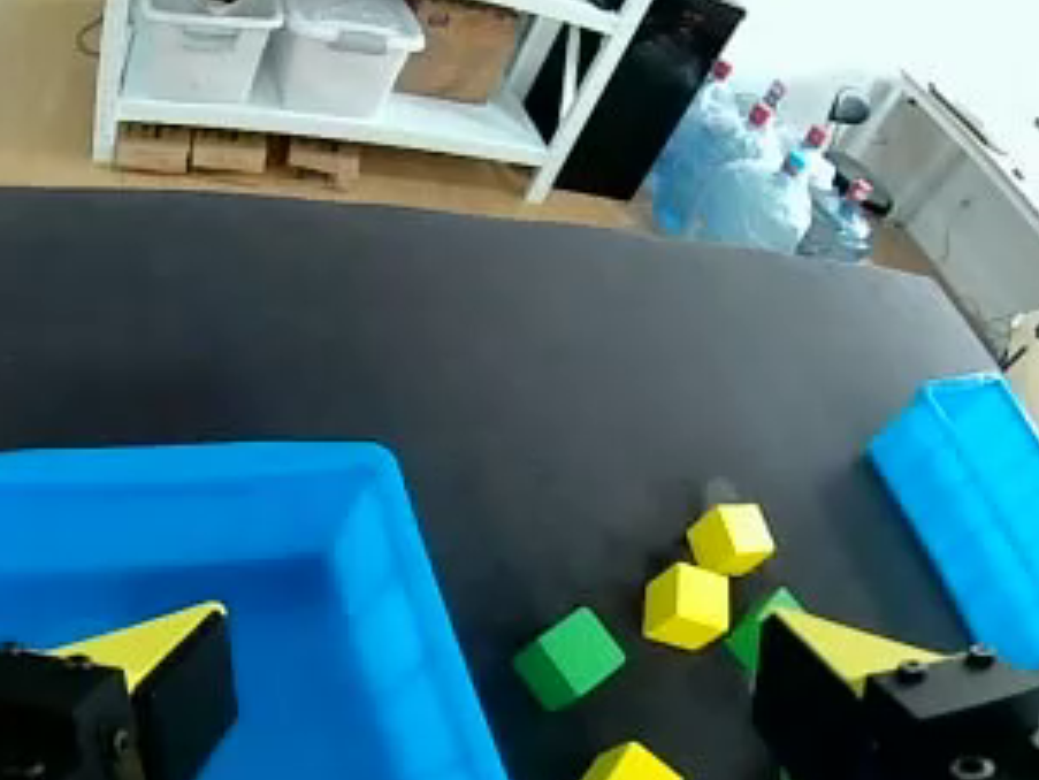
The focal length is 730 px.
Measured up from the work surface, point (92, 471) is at 66 mm.
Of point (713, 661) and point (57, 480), point (57, 480) is higher.
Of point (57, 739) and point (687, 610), point (687, 610) is lower.
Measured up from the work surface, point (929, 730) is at 223 mm.
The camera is 274 mm above the work surface.
